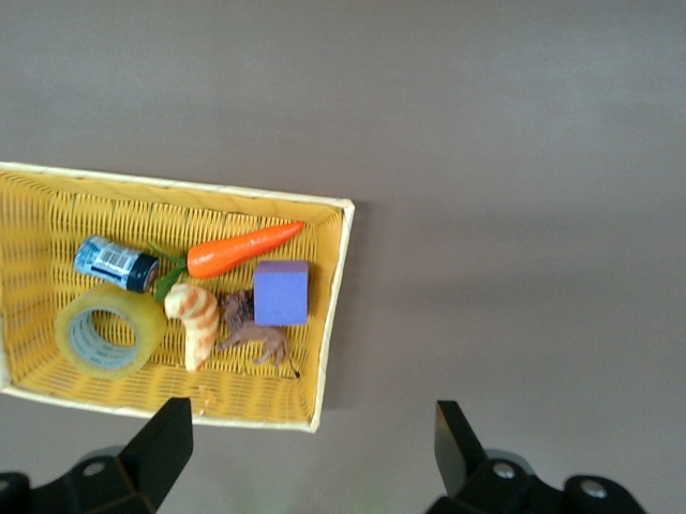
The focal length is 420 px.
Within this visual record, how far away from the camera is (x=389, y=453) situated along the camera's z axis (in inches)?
23.91

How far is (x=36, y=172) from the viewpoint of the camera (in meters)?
0.422

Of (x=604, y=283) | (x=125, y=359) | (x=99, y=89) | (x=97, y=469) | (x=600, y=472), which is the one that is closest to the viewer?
(x=97, y=469)

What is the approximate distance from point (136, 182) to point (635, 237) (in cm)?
60.0

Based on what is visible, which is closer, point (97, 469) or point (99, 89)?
point (97, 469)

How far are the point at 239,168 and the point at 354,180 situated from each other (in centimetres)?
13.7

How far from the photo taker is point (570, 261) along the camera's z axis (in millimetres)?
535

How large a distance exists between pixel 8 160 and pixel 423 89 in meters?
0.490

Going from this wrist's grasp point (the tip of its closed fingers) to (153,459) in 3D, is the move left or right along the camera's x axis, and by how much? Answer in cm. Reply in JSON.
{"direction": "left", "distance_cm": 4.5}

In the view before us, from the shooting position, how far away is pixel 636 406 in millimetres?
598

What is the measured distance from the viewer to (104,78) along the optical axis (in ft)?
1.507

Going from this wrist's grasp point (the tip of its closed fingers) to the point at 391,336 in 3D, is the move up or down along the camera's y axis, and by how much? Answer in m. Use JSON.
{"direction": "down", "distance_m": 0.045}

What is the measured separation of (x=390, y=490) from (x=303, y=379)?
24.7cm

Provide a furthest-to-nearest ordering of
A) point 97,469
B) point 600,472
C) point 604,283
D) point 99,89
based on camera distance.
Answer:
point 600,472, point 604,283, point 99,89, point 97,469

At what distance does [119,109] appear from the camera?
0.469m

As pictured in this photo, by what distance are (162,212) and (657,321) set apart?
0.666 metres

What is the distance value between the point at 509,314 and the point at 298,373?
291mm

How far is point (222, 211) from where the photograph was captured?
19.55 inches

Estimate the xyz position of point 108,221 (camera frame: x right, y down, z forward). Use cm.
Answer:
(-28.6, -4.5, 49.6)

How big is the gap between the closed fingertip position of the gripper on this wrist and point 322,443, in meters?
0.484

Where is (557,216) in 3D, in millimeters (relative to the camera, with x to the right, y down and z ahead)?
(267, -53, 519)

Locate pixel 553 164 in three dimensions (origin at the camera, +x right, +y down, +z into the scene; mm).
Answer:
(253, -115, 501)

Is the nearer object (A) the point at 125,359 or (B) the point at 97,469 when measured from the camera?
(B) the point at 97,469

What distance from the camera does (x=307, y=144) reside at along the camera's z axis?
48.6 cm

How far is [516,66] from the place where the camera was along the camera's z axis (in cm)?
47.0

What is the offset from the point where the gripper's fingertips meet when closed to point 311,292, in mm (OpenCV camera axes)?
(-32, -17, 358)
